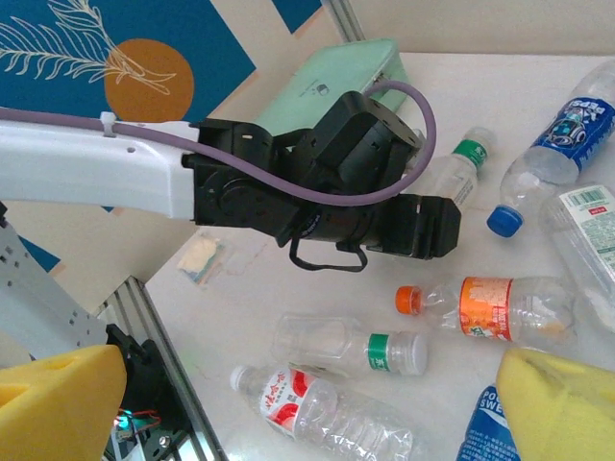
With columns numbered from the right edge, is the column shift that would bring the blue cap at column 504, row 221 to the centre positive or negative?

positive

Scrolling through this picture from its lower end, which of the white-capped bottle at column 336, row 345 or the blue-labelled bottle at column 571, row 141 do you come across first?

the white-capped bottle

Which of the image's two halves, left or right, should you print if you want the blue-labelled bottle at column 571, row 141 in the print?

right

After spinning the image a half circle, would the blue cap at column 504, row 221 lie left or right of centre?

left

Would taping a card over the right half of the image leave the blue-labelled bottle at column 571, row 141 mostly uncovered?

no

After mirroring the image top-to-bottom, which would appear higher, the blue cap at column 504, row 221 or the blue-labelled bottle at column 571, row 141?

the blue cap

